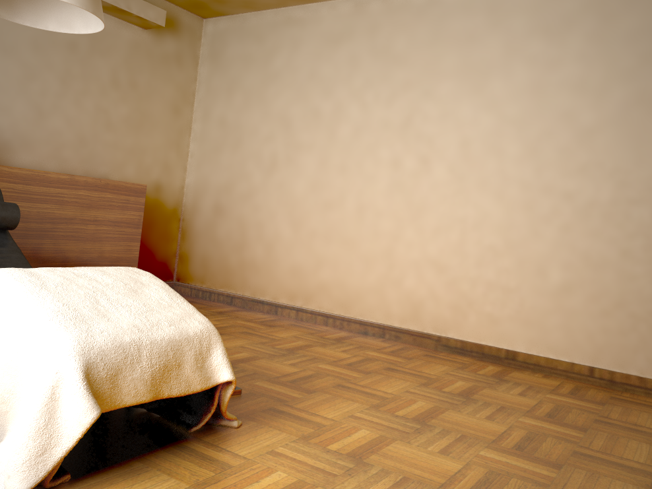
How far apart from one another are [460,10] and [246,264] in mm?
2518

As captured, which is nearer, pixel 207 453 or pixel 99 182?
pixel 207 453

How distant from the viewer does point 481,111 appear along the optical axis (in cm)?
374

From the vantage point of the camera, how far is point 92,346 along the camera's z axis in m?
1.64

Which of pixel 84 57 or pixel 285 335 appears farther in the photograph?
pixel 84 57

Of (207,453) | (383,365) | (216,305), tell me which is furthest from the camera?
(216,305)

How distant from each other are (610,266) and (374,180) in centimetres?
161

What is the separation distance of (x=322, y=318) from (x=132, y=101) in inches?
90.2

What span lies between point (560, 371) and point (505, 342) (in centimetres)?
34

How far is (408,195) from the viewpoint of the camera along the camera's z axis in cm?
401

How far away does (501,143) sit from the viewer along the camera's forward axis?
3.67m

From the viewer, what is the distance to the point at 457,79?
3825mm

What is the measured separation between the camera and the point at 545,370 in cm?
352

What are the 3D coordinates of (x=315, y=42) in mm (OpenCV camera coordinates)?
(-85, -1584, 4456)

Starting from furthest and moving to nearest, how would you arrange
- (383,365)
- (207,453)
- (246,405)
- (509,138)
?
1. (509,138)
2. (383,365)
3. (246,405)
4. (207,453)

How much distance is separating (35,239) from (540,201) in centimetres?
311

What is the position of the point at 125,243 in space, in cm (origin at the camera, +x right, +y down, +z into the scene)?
(-144, -1, 419)

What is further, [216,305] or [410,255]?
[216,305]

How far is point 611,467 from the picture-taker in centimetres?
215

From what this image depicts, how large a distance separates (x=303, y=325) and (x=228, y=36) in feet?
8.50

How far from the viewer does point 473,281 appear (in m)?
3.76

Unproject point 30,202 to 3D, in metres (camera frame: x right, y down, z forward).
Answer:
(-1.82, -0.26, 3.55)

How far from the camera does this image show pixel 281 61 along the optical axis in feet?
15.2
